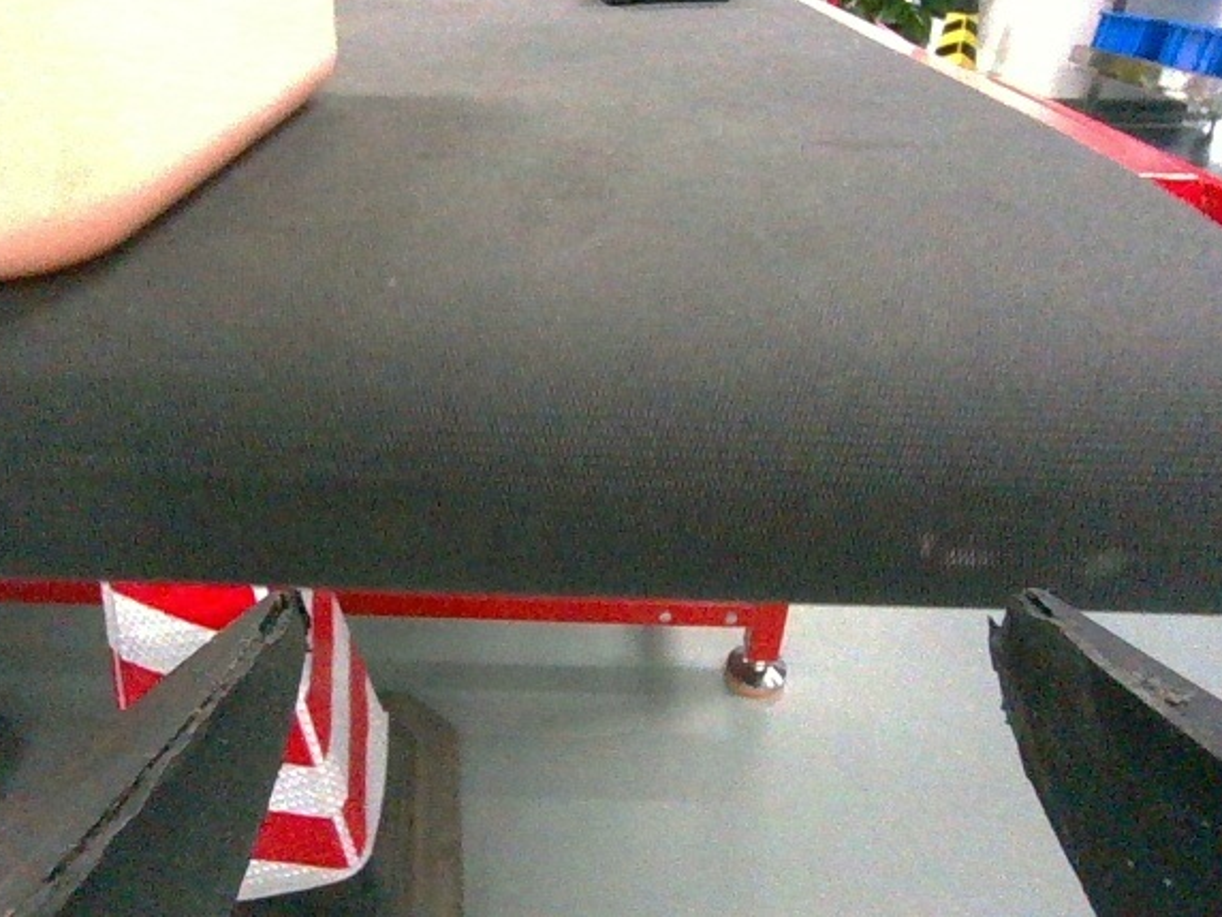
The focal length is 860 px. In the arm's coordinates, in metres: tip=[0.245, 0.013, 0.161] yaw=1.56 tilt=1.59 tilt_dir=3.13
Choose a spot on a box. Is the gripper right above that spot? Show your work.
Box: pixel (63, 63)
Where the gripper would land: (633, 761)
Error right in the image ≈ -0.141 m
Error up in the image ≈ 0.153 m
Image right, in the arm's axes = (cos(yaw), sin(yaw)) = (cos(1.56), sin(1.56)) = (0.011, 1.000)
Image up, in the arm's axes = (-sin(yaw), cos(yaw)) = (-1.000, 0.011)
Move = error right * image right + error up * image up = -0.141 * (0.011, 1.000) + 0.153 * (-1.000, 0.011) = (-0.155, -0.139) m
Target = tip + move = (0.245, 0.013) + (-0.155, -0.139) = (0.090, -0.126) m
Distance to move = sqrt((-0.155)^2 + (-0.139)^2) = 0.208 m
Lined up (within 0.02 m)? 0.208 >= 0.02, so no
